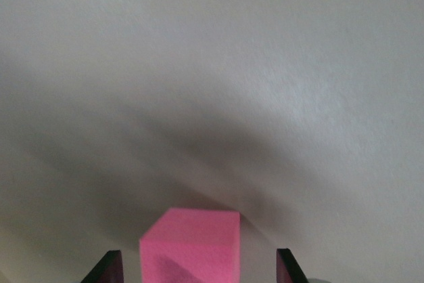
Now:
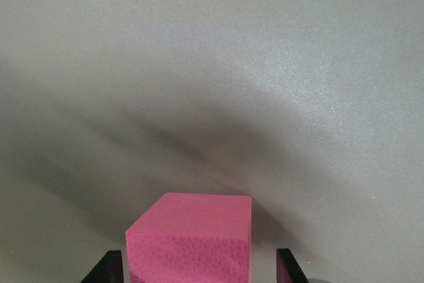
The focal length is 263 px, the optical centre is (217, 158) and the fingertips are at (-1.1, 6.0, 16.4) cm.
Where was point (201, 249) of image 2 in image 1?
[198, 255]
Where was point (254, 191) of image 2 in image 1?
[253, 195]
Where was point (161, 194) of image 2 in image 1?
[166, 209]
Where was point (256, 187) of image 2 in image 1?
[255, 191]
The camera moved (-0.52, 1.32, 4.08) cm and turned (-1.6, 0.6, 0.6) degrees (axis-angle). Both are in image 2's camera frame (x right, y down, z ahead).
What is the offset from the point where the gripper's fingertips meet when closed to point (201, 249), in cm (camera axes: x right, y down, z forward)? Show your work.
Same point in image 1: (198, 255)
Lens distortion: small
Corrected for the turn = (198, 255) rotated by (1.6, -0.6, -0.6) degrees = (196, 247)
Shift in x = 196 − 201 = -5 px, too small to triangulate
Estimated depth ≈ 12.1 cm
Right of the camera = (x − centre x) × depth ÷ focal length = (201 − 217) × 12.1 ÷ 263 = -0.7 cm
Down from the camera = (y − centre y) × depth ÷ focal length = (249 − 158) × 12.1 ÷ 263 = 4.2 cm
From the fingertips = (right, down, depth) − fingertips = (-0.7, 4.2, 12.1) − (-1.1, 6.0, 16.4) = (0.4, -1.8, -4.3) cm
Between the fingers? no
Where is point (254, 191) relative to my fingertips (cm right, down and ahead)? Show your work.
Same point in image 1: (253, 195)
Lens distortion: small
Corrected for the turn = (253, 195) rotated by (1.6, -0.6, -0.6) degrees = (250, 187)
Shift in x = 250 − 254 = -4 px, too small to triangulate
Estimated depth ≈ 17.3 cm
Right of the camera = (x − centre x) × depth ÷ focal length = (254 − 217) × 17.3 ÷ 263 = 2.4 cm
Down from the camera = (y − centre y) × depth ÷ focal length = (191 − 158) × 17.3 ÷ 263 = 2.2 cm
From the fingertips = (right, down, depth) − fingertips = (2.4, 2.2, 17.3) − (-1.1, 6.0, 16.4) = (3.5, -3.8, 0.9) cm
Between the fingers? no
